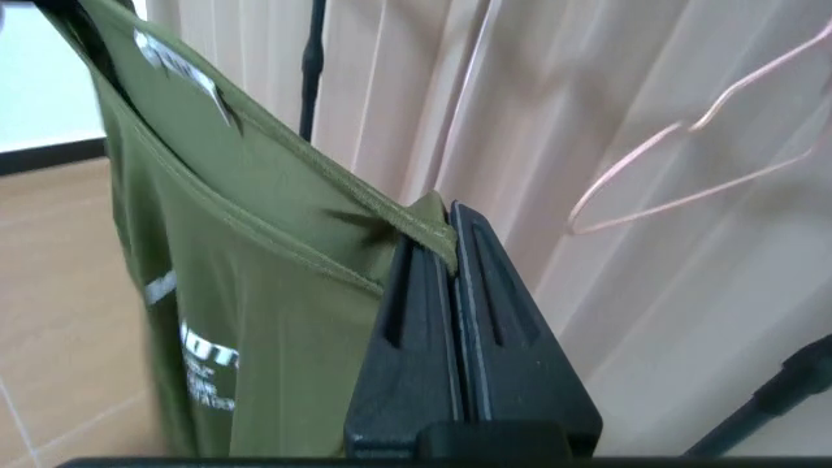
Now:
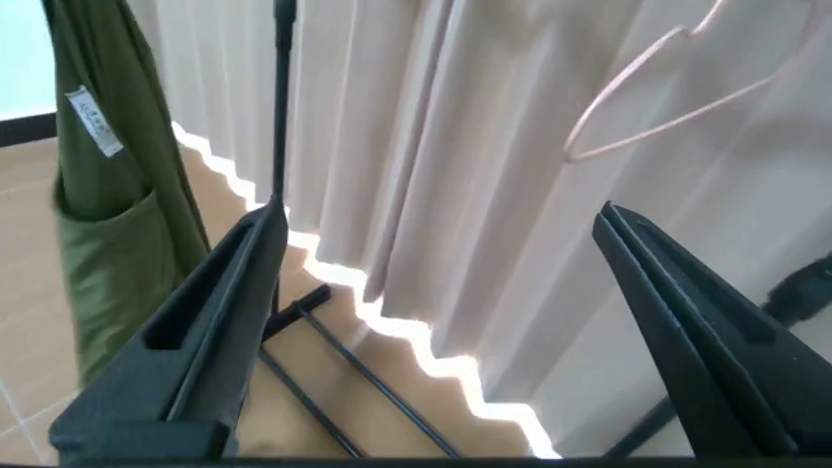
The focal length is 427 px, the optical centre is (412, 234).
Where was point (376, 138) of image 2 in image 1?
[392, 179]
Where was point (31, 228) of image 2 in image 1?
[53, 253]
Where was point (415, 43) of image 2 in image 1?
[433, 93]
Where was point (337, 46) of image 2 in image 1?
[357, 91]
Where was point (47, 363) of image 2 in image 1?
[61, 390]
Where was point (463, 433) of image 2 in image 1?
out of view
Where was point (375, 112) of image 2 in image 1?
[391, 154]
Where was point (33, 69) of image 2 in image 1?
[63, 99]
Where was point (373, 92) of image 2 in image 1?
[391, 136]
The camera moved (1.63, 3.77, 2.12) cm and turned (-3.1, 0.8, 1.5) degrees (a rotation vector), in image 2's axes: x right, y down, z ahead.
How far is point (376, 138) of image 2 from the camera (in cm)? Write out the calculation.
Same point in image 1: (392, 179)
Lens distortion: small
With the camera's turn undone = (392, 179) rotated by (3.1, -0.8, -1.5) degrees = (384, 156)
Parallax in y = 156 - 138 = 18 px
Pixels from centre = 156 - 234 = -78 px
Depth = (focal length · move down - pixels from centre · move ahead) / parallax = (427 · 3.77 - (-78) · 2.12) / 18 = (1609.79 - (-165.36)) / 18 = 1775.15 / 18 = 98.6 cm
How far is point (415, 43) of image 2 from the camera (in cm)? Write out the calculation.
Same point in image 1: (433, 93)
Lens distortion: small
With the camera's turn undone = (433, 93) rotated by (3.1, -0.8, -1.5) degrees = (423, 67)
Parallax in y = 67 - 43 = 24 px
Pixels from centre = 67 - 234 = -167 px
Depth = (focal length · move down - pixels from centre · move ahead) / parallax = (427 · 3.77 - (-167) · 2.12) / 24 = (1609.79 - (-354.04)) / 24 = 1963.83 / 24 = 81.8 cm
